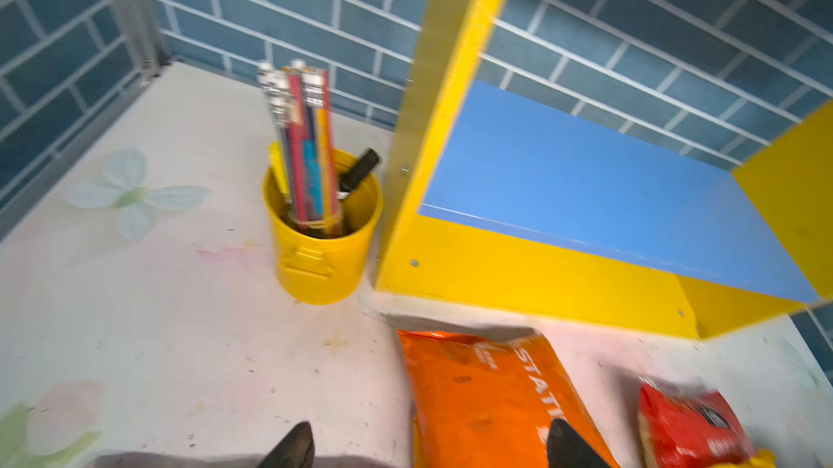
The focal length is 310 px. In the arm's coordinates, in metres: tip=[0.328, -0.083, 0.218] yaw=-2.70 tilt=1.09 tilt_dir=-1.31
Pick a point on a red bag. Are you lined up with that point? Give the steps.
Red bag: pixel (692, 431)
Going straight down, the gripper lands at: (339, 465)
Offset right in the image ≈ 0.349 m
Offset up in the image ≈ 0.026 m
Image right, in the arm's axes = (cos(yaw), sin(yaw)) = (cos(-2.70), sin(-2.70)) = (-0.904, -0.427)
Image up, in the arm's axes = (-sin(yaw), cos(yaw)) = (0.427, -0.904)
Move = offset right × image right + offset up × image up = 0.349 × (-0.904, -0.427) + 0.026 × (0.427, -0.904) = (-0.304, -0.173) m
New position = tip + move = (0.328, -0.083) + (-0.304, -0.173) = (0.024, -0.256) m
Distance to move = √((-0.304)² + (-0.173)²) = 0.350 m
Lined up (within 0.02 m)? 0.350 ≥ 0.02, so no
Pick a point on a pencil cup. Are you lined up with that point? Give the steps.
Pencil cup: pixel (319, 267)
Going straight down, the gripper lands at: (339, 465)
Offset right in the image ≈ -0.046 m
Offset up in the image ≈ 0.128 m
Image right, in the arm's axes = (cos(yaw), sin(yaw)) = (cos(-2.70), sin(-2.70)) = (-0.904, -0.427)
Image up, in the arm's axes = (-sin(yaw), cos(yaw)) = (0.427, -0.904)
Move = offset right × image right + offset up × image up = -0.046 × (-0.904, -0.427) + 0.128 × (0.427, -0.904) = (0.096, -0.096) m
New position = tip + move = (0.328, -0.083) + (0.096, -0.096) = (0.424, -0.179) m
Distance to move = √(0.096² + (-0.096)²) = 0.136 m
Lined up (within 0.02 m)? 0.136 ≥ 0.02, so no
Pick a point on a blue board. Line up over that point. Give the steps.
Blue board: pixel (542, 177)
Going straight down, the gripper lands at: (339, 465)
Offset right in the image ≈ 0.146 m
Offset up in the image ≈ 0.220 m
Image right, in the arm's axes = (cos(yaw), sin(yaw)) = (cos(-2.70), sin(-2.70)) = (-0.904, -0.427)
Image up, in the arm's axes = (-sin(yaw), cos(yaw)) = (0.427, -0.904)
Move = offset right × image right + offset up × image up = 0.146 × (-0.904, -0.427) + 0.220 × (0.427, -0.904) = (-0.038, -0.261) m
New position = tip + move = (0.328, -0.083) + (-0.038, -0.261) = (0.290, -0.344) m
Distance to move = √((-0.038)² + (-0.261)²) = 0.264 m
Lined up to begin with (within 0.02 m)? 0.264 ≥ 0.02, so no
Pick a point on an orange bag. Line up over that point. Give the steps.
Orange bag: pixel (493, 391)
Going straight down, the gripper lands at: (339, 465)
Offset right in the image ≈ 0.112 m
Offset up in the image ≈ 0.048 m
Image right, in the arm's axes = (cos(yaw), sin(yaw)) = (cos(-2.70), sin(-2.70)) = (-0.904, -0.427)
Image up, in the arm's axes = (-sin(yaw), cos(yaw)) = (0.427, -0.904)
Move = offset right × image right + offset up × image up = 0.112 × (-0.904, -0.427) + 0.048 × (0.427, -0.904) = (-0.081, -0.091) m
New position = tip + move = (0.328, -0.083) + (-0.081, -0.091) = (0.247, -0.174) m
Distance to move = √((-0.081)² + (-0.091)²) = 0.122 m
Lined up to begin with (within 0.02 m)? 0.122 ≥ 0.02, so no
